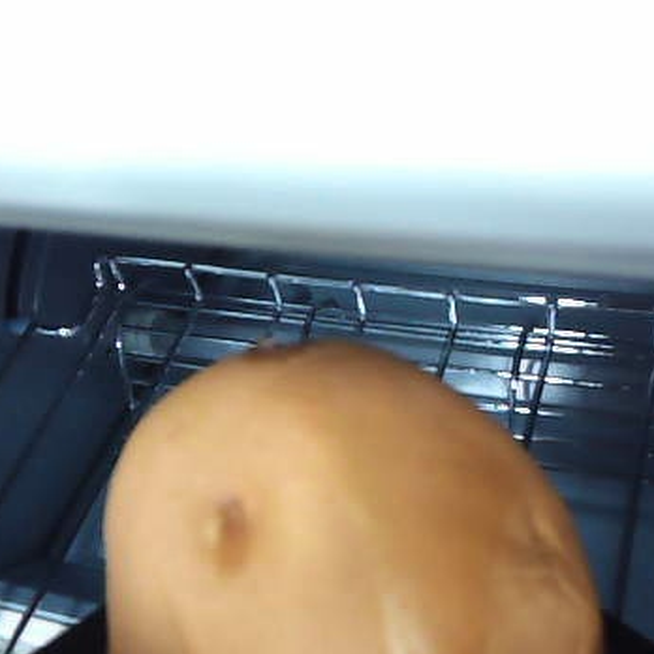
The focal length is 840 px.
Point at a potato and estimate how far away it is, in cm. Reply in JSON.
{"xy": [358, 630], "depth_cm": 7.5}
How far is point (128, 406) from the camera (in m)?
0.27
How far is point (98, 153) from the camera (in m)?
0.07
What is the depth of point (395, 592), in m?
0.08
